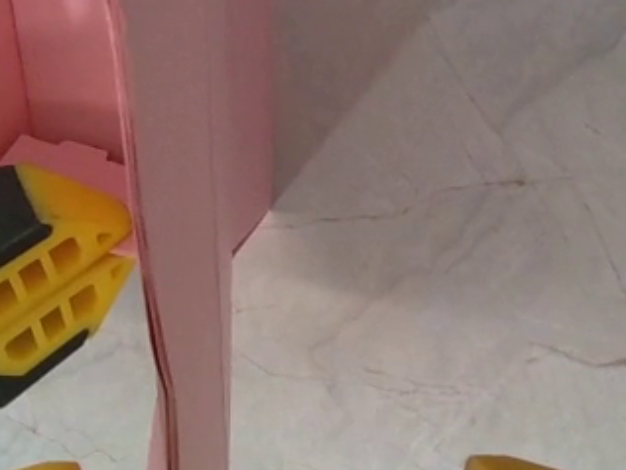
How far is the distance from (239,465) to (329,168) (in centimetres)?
10.9

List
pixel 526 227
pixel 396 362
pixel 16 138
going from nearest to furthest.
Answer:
1. pixel 526 227
2. pixel 396 362
3. pixel 16 138

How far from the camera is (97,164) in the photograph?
0.271 meters

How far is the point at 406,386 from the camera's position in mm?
238

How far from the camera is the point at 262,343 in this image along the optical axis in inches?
10.54

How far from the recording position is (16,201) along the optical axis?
0.223 m

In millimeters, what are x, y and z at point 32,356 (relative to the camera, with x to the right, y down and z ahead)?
(-85, 37, 229)

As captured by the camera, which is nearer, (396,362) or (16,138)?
(396,362)

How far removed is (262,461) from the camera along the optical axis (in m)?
0.267

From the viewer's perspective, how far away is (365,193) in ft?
0.806

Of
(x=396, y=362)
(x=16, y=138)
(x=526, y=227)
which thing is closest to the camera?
(x=526, y=227)

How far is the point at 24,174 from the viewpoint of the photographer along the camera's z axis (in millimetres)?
234

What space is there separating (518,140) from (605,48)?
32 millimetres

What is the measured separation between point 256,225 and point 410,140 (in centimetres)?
6.2

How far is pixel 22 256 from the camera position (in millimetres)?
213

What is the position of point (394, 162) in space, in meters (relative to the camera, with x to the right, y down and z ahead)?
(0.025, -0.023, 0.240)

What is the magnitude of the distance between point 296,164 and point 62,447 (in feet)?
0.543

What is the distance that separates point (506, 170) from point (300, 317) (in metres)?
0.083

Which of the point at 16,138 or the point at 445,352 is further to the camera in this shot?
the point at 16,138

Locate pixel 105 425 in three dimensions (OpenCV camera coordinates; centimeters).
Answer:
(-8.4, 7.7, 31.0)

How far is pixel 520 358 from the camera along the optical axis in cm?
22.0
